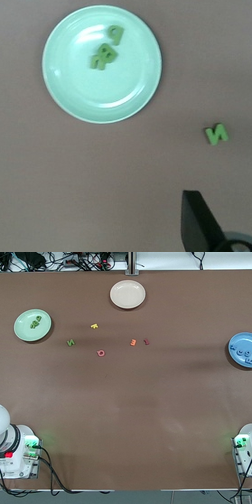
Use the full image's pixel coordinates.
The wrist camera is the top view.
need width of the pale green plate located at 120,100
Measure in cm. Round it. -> 20
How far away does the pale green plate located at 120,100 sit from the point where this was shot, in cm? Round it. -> 62
